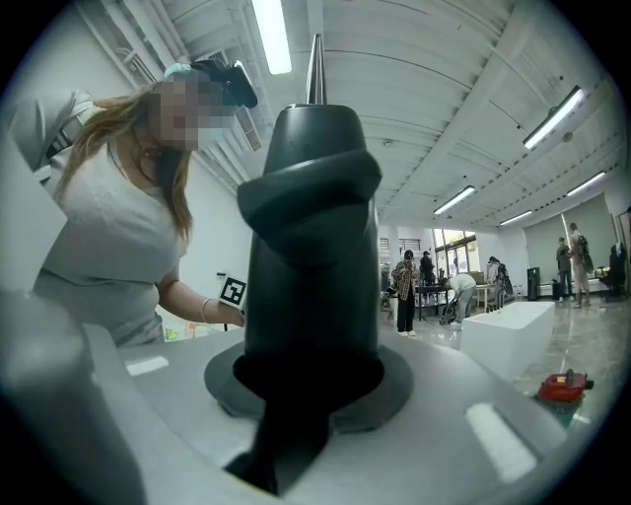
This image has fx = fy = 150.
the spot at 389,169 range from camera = 82.6 in
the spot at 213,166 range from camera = 65.2 in
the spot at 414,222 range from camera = 138.1 in
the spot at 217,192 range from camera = 75.0 in
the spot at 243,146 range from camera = 58.6 in
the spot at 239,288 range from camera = 11.3 in
